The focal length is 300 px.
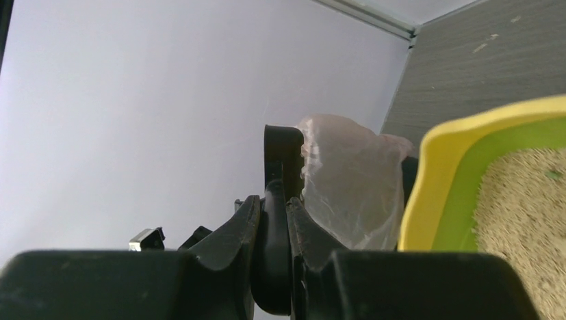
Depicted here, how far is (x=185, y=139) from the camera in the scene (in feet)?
2.60

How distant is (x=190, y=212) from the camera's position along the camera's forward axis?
0.83 metres

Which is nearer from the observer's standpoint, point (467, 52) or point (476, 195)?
point (476, 195)

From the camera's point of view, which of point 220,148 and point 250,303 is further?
point 220,148

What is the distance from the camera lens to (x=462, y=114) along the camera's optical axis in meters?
0.51

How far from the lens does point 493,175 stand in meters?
0.37

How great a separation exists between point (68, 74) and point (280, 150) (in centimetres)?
77.4

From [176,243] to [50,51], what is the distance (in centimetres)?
58.3

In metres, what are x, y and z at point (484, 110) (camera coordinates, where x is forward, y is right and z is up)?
(0.467, 0.317, 0.078)

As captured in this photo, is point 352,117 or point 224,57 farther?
point 352,117

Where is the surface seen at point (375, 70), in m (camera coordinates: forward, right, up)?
(0.828, 0.256, 0.250)

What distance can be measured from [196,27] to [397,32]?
530mm

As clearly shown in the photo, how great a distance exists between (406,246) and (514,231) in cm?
12.4

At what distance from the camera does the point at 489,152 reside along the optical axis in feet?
1.21

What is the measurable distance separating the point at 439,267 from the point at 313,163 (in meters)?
0.34

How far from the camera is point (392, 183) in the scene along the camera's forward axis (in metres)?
0.38

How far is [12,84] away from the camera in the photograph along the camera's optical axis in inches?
27.78

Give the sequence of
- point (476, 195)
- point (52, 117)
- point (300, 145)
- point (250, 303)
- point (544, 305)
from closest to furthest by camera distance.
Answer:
point (250, 303)
point (300, 145)
point (544, 305)
point (476, 195)
point (52, 117)

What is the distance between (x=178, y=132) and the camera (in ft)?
2.58

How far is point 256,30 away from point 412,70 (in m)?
0.40

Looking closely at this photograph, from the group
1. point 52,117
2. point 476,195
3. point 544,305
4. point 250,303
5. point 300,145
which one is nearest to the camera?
point 250,303

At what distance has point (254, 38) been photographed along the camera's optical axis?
766 mm

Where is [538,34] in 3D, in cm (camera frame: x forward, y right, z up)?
(41.8, 35.6, 17.5)
